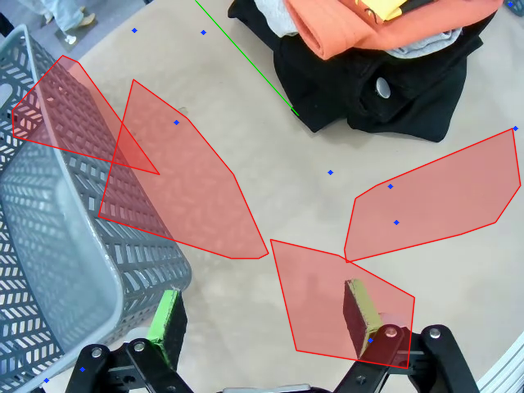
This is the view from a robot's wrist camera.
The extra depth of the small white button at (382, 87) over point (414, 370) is 10.6 centimeters.
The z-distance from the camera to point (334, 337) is 23.0 centimeters.
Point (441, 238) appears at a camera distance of 23.0 centimeters.
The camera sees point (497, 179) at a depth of 22.8 centimeters.
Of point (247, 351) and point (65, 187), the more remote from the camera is point (65, 187).
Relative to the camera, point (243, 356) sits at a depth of 23.8 centimeters.
